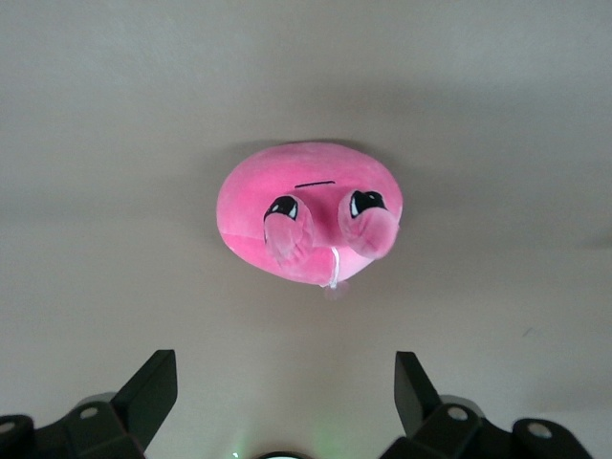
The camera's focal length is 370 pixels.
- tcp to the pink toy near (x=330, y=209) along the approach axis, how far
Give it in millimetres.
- roughly 153 mm
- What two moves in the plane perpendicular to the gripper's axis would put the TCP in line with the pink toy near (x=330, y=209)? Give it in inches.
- right by 1.1 in and up by 2.7 in
